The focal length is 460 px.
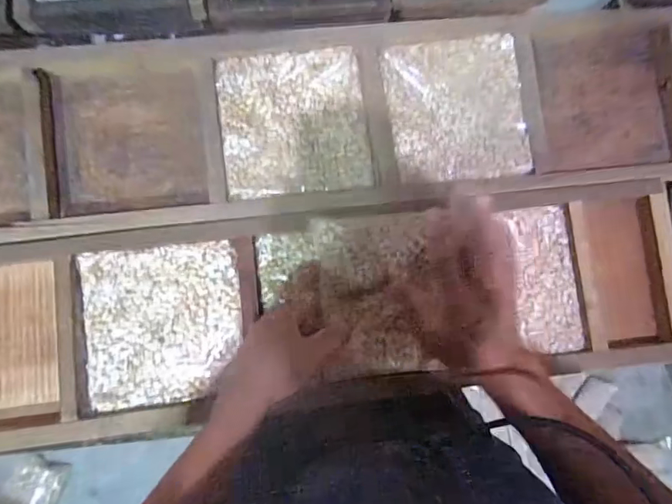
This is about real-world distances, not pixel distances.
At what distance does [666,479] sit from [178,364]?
1489 millimetres

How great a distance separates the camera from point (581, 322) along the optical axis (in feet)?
1.770

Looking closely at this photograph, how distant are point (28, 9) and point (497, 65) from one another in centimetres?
58.9

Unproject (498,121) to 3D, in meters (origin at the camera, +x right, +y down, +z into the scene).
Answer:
(0.201, -0.161, 0.565)

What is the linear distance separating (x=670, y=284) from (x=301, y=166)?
18.54 inches

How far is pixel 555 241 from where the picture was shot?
1.819ft

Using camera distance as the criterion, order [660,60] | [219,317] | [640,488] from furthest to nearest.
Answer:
[660,60] → [219,317] → [640,488]

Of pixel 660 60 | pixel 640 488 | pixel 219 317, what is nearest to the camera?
pixel 640 488

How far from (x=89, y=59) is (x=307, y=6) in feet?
0.934

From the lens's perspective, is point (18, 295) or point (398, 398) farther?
point (18, 295)

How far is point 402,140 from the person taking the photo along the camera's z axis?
55.3 centimetres

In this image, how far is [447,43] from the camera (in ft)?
1.851

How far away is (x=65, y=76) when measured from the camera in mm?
578

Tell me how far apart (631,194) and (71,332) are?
678 millimetres

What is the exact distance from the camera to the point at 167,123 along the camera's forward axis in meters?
0.575

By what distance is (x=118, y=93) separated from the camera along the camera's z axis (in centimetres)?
58.1

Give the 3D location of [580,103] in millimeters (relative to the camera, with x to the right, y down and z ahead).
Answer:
(319, -193, 591)

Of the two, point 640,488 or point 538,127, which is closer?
point 640,488

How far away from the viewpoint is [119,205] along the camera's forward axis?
0.565 m

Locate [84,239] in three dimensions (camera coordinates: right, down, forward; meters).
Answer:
(-0.281, -0.014, 0.535)

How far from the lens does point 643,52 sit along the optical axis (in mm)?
594

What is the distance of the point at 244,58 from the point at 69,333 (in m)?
0.370

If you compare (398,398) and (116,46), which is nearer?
(398,398)
